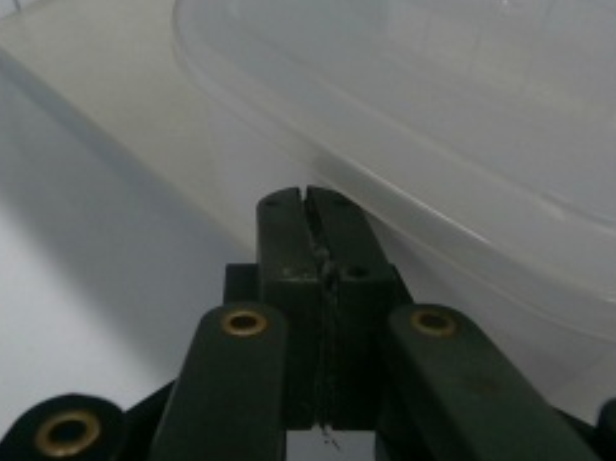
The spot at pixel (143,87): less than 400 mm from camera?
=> Yes
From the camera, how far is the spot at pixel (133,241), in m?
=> 0.174 m
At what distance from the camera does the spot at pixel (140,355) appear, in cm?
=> 15.3 cm
